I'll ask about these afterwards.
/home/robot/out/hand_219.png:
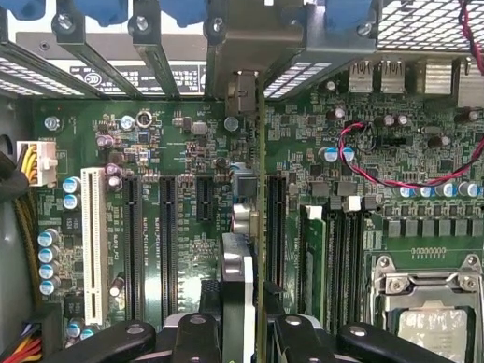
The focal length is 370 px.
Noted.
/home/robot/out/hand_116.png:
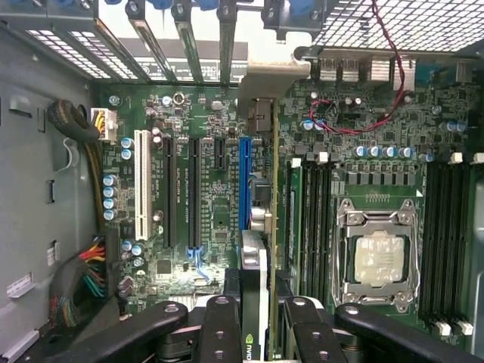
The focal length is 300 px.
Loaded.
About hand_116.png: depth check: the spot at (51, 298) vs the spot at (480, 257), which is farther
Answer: the spot at (480, 257)
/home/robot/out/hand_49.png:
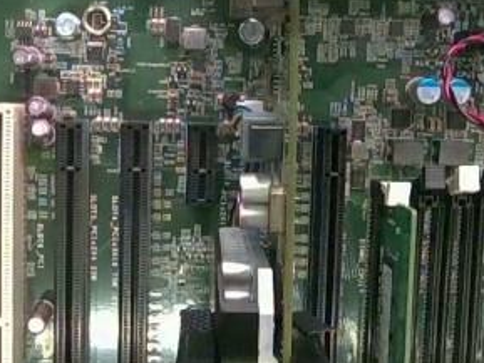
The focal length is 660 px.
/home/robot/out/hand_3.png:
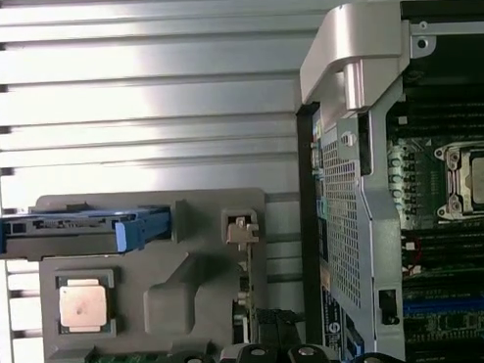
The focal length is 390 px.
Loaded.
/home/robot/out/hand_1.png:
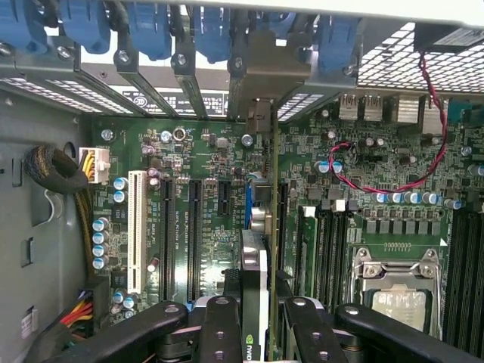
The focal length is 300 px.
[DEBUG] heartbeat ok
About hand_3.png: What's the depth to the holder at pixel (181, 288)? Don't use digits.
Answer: nine inches
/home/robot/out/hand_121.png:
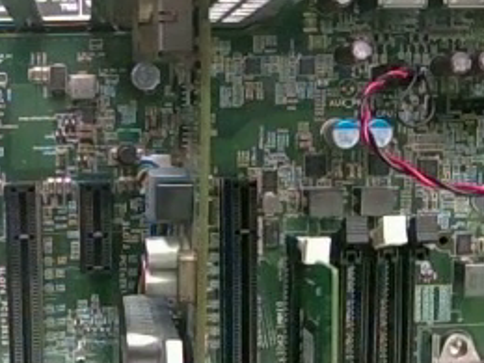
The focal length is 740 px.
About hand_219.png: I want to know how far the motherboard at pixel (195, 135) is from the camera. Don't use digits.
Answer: eight inches
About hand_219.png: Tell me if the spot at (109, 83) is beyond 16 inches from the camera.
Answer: no
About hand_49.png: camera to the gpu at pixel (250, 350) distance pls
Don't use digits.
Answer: five inches
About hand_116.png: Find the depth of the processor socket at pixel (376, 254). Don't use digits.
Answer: ten inches
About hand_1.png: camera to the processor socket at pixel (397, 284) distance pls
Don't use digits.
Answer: nine inches
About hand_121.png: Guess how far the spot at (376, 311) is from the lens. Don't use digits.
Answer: nine inches
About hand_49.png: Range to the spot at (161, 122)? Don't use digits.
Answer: eight inches
